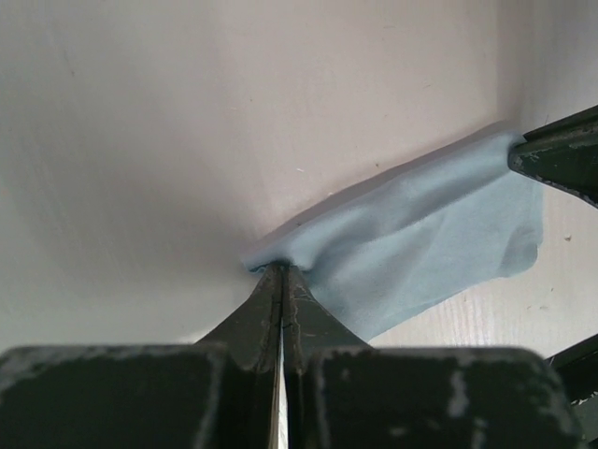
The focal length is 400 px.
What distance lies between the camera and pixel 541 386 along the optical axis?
0.106ft

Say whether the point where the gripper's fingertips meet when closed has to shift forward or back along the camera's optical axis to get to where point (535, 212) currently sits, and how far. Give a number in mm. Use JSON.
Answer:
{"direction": "forward", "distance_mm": 40}

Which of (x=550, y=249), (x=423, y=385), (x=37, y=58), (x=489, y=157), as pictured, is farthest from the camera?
(x=550, y=249)

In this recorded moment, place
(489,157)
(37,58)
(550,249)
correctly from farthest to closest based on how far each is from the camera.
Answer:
(550,249)
(489,157)
(37,58)

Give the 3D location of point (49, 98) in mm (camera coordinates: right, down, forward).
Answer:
(-71, -36, 113)

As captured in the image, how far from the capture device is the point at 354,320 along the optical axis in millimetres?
168

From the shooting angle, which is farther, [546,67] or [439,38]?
[546,67]

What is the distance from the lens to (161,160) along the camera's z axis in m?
0.128

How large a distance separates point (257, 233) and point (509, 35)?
125 mm

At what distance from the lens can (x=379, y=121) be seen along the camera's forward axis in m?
0.150

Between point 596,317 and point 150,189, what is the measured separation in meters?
0.245

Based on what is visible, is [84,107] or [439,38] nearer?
[84,107]

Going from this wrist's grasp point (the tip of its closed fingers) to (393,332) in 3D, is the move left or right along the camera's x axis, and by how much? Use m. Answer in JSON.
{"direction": "right", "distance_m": 0.048}

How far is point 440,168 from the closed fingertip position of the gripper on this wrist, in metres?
0.075

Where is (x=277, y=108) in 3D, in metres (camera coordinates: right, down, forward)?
(-0.008, -0.039, 0.136)

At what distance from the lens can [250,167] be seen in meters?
0.139

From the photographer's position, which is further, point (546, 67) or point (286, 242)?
point (546, 67)

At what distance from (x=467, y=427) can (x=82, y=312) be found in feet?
0.438

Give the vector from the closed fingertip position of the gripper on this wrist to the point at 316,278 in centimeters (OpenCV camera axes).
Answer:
(1.3, 0.2, 0.8)

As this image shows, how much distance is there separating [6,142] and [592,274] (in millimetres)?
267

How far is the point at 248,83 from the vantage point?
0.429ft

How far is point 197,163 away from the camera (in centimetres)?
13.2

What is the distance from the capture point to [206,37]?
0.123 meters

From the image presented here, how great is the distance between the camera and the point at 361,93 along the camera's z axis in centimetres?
14.5

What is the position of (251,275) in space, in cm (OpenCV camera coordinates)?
(-1.8, 1.9, 14.9)

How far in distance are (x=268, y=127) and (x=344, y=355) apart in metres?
0.113

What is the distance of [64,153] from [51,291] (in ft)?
0.147
